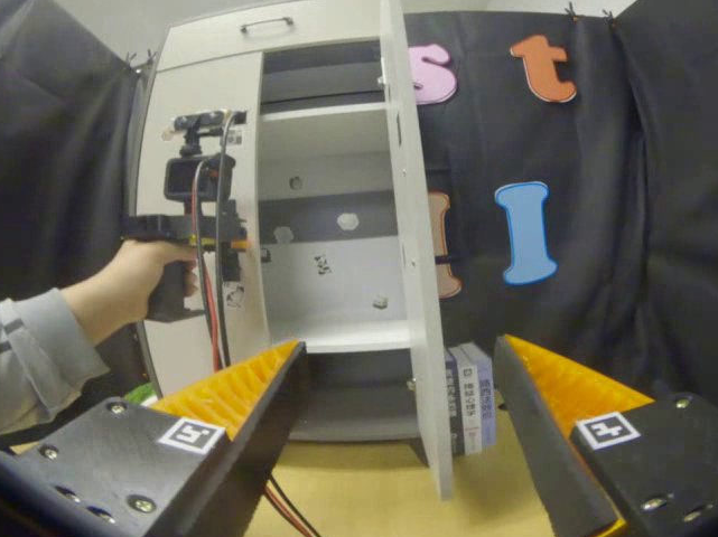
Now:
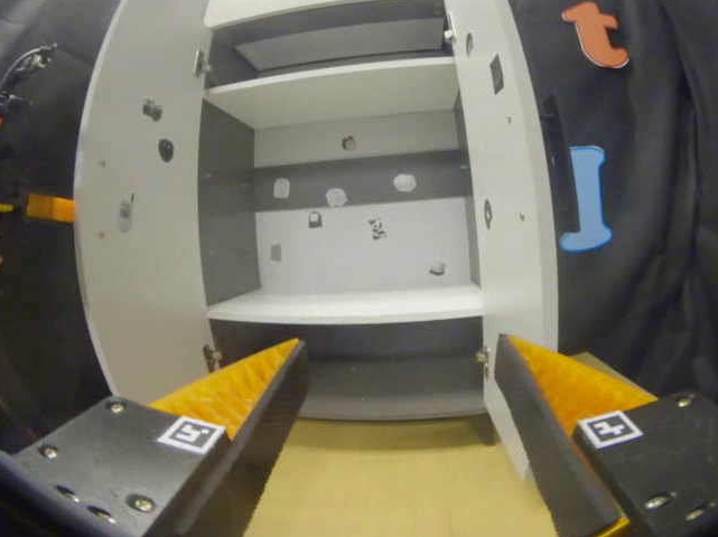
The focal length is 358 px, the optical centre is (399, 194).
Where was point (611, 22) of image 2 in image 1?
[559, 55]
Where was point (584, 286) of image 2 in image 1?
[530, 317]
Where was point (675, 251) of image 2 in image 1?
[626, 280]
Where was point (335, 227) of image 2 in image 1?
[283, 263]
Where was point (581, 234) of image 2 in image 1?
[519, 268]
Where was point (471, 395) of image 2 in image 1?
[406, 420]
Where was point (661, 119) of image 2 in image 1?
[608, 151]
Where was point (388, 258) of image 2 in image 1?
[332, 293]
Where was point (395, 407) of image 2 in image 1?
[339, 434]
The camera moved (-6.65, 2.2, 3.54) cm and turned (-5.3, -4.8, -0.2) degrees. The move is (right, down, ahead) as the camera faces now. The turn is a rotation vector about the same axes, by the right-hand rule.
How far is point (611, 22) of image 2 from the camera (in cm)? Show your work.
Match in image 1: (559, 55)
Lens distortion: too large to triangulate
Depth ≈ 85.8 cm
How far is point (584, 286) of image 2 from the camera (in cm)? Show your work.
Match in image 1: (530, 317)
Lens distortion: too large to triangulate
Depth ≈ 87.1 cm
